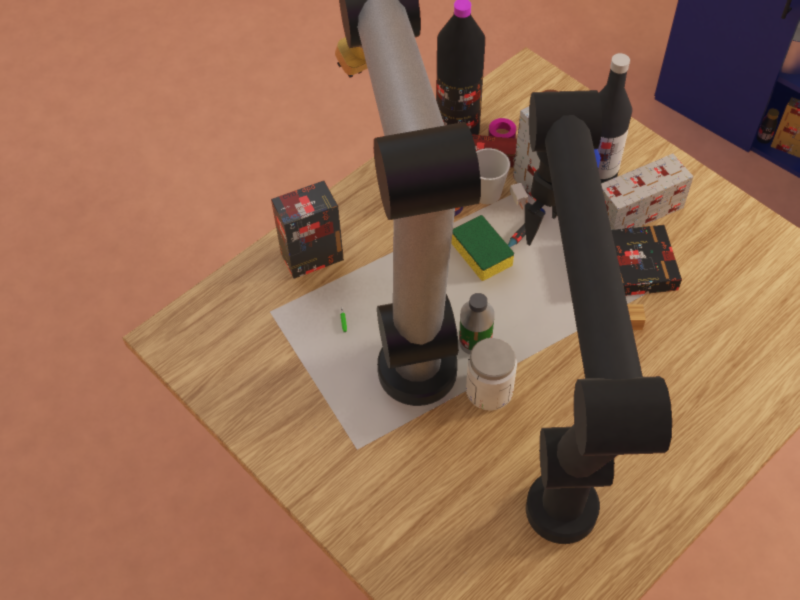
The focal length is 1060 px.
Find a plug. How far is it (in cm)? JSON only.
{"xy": [519, 194], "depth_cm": 198.5}
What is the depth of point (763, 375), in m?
1.783
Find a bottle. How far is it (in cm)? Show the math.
Pixel: (460, 68)
Endpoints: (437, 65), (483, 68)
Size in the image = sqrt((483 - 437)^2 + (68 - 65)^2) = 46 px
Actual size: about 8.4 cm
Depth = focal length * actual size / size in the image = 1060 * 8.4 / 46 = 193.6 cm
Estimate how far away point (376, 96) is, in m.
1.427
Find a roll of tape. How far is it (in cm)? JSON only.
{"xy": [502, 125], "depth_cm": 210.1}
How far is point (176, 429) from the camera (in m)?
2.659
